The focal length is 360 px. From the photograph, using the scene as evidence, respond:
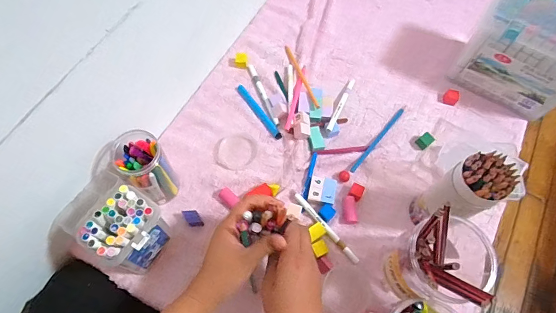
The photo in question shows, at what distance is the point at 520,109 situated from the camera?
2.145 ft

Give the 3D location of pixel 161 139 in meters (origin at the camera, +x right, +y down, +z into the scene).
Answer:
(-0.194, -0.029, 0.603)

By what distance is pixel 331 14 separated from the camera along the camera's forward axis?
74.8cm

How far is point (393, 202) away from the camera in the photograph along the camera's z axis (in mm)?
581

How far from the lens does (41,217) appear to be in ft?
1.467

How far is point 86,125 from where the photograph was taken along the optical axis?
0.449 m

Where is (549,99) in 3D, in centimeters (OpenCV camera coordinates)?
(45.7, -9.6, 61.1)

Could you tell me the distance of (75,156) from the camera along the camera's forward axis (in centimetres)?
45.6

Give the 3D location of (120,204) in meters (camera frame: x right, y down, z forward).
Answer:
(-0.185, 0.056, 0.424)

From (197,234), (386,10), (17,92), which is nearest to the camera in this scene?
(17,92)

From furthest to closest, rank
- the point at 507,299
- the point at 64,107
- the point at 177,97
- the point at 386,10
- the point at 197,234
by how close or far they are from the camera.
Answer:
the point at 507,299
the point at 386,10
the point at 177,97
the point at 197,234
the point at 64,107

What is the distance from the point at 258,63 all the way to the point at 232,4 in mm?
111

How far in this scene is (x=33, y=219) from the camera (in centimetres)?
43.6

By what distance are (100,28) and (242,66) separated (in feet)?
1.002

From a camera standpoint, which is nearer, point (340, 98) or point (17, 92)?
point (17, 92)

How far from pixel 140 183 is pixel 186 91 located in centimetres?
21.4

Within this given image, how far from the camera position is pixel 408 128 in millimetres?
629

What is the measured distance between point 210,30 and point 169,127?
18.0 centimetres

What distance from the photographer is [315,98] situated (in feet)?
2.090

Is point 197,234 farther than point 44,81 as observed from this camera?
Yes

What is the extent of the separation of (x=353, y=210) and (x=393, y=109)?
0.215 metres

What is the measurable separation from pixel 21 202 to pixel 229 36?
44.2 cm
